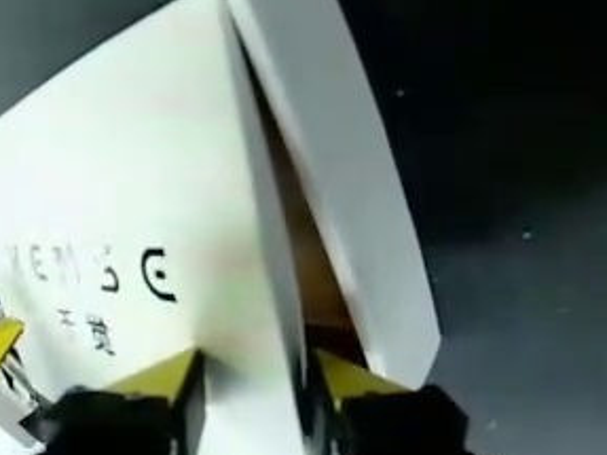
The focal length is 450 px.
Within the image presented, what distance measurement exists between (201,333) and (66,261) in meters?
0.07

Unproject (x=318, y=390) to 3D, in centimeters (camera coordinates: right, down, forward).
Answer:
(0.4, 3.7, 9.6)

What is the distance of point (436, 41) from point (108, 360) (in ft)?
0.50

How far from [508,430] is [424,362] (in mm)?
104

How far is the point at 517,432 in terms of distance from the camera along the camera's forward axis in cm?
19.3

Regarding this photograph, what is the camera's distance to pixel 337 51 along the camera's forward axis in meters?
0.10

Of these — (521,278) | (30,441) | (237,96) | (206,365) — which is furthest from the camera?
(30,441)

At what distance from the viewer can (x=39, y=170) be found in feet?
0.45

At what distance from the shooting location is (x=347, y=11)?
0.10 metres

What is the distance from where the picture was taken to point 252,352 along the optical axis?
103mm

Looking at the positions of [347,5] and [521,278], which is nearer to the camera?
[347,5]

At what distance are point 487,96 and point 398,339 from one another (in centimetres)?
7.0

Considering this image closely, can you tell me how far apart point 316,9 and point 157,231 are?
0.221 feet

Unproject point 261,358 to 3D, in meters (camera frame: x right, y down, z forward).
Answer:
(-0.009, 0.031, 0.102)

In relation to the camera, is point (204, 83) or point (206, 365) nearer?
point (204, 83)

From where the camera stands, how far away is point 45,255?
0.16 metres

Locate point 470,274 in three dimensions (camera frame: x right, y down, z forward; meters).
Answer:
(0.057, 0.017, 0.143)

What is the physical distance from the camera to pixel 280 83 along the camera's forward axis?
0.09 meters

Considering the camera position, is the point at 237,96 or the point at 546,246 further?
the point at 546,246

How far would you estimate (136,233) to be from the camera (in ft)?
0.37

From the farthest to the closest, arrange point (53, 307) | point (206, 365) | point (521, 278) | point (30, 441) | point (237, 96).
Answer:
1. point (30, 441)
2. point (53, 307)
3. point (521, 278)
4. point (206, 365)
5. point (237, 96)

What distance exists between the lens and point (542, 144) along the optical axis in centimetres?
10.4
